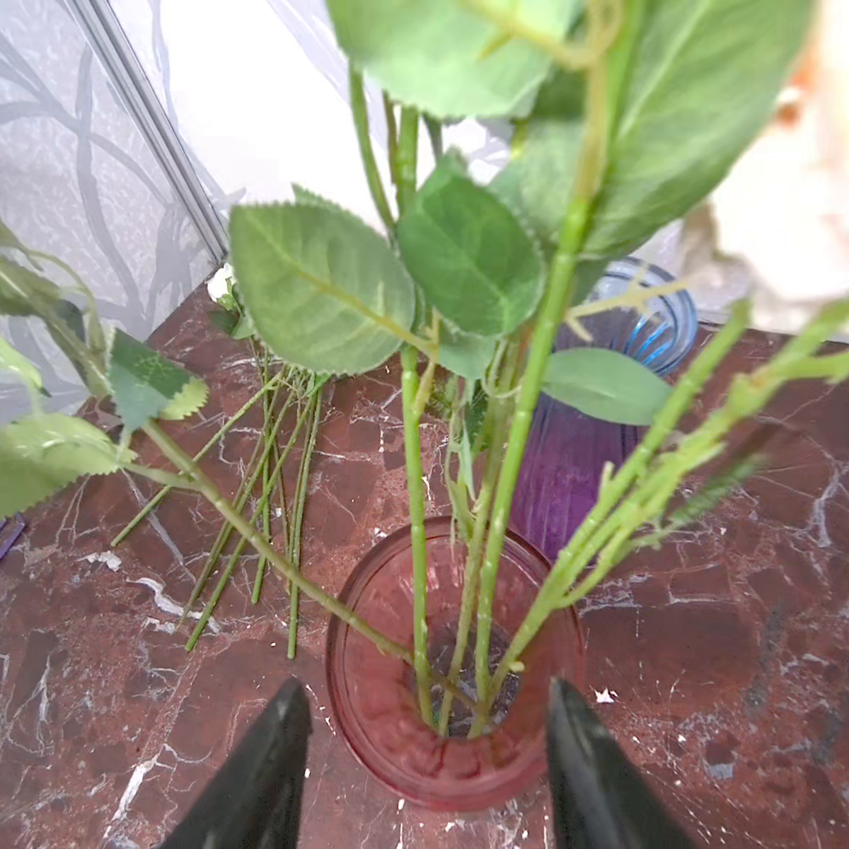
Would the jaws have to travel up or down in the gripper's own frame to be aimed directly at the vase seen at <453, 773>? Move the gripper down.
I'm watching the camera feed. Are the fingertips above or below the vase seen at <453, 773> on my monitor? In the picture, the fingertips are above the vase seen at <453, 773>.
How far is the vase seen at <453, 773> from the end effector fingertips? Distance is 9.4 centimetres.
